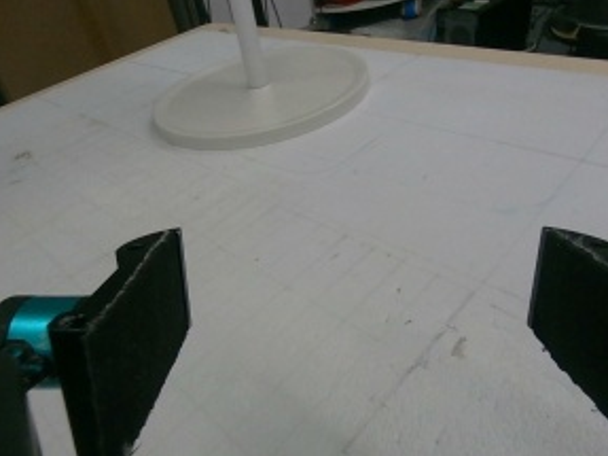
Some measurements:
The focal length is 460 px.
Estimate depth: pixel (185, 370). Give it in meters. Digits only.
0.206
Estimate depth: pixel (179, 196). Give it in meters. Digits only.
0.329
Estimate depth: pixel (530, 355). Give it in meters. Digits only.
0.181
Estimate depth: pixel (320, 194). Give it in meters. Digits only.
0.298
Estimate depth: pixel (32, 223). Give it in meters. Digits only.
0.335
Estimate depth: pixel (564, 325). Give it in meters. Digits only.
0.091
